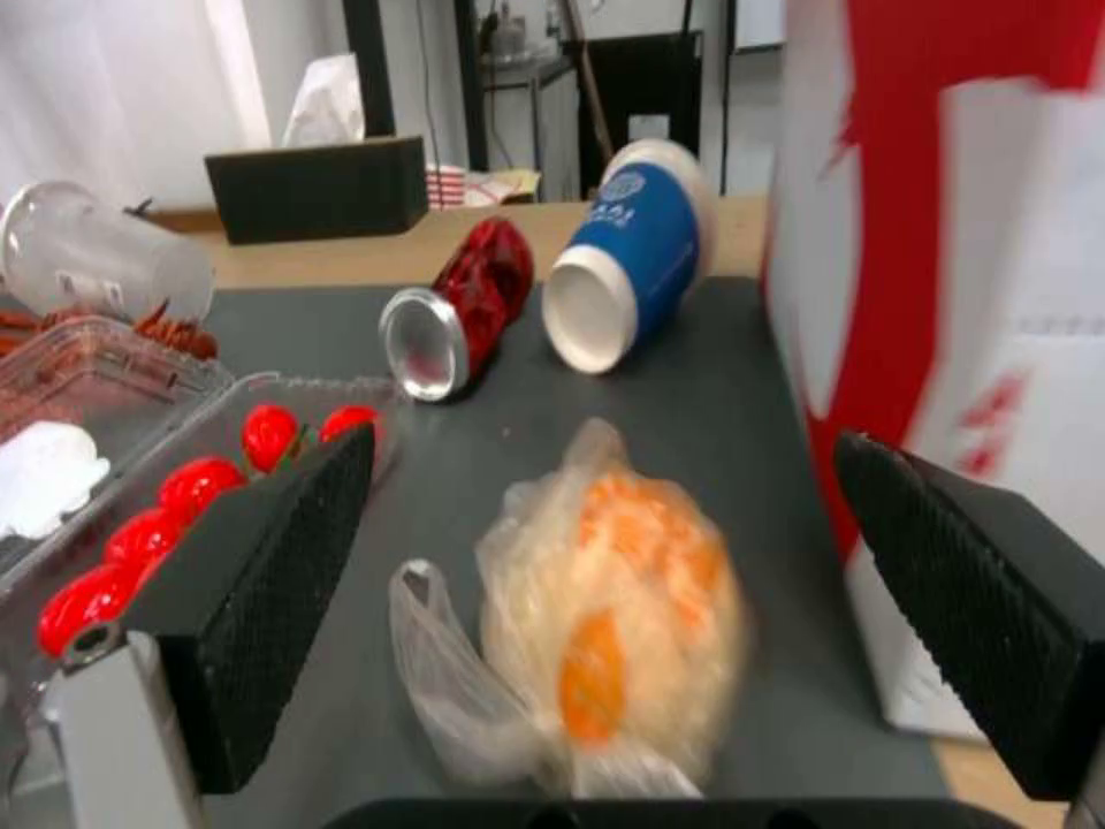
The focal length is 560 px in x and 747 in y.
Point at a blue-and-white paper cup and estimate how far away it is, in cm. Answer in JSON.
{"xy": [629, 266], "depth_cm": 32.9}
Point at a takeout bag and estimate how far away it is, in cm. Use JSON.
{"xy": [980, 287], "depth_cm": 12.3}
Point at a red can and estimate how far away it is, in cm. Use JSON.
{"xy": [462, 305], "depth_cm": 32.0}
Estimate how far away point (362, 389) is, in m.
0.300
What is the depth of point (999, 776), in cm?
15.3
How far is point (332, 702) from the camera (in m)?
0.190
